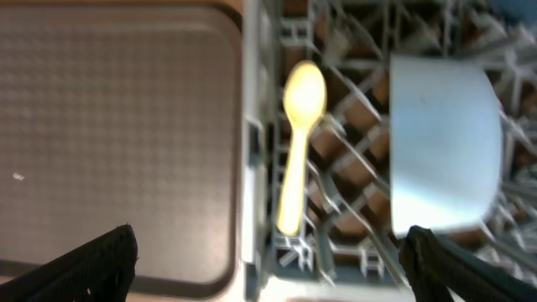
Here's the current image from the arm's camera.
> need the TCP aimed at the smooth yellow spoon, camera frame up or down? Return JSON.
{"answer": "up"}
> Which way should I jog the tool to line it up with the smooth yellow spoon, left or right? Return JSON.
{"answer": "right"}
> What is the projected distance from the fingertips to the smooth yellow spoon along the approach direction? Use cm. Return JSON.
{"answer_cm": 14.8}
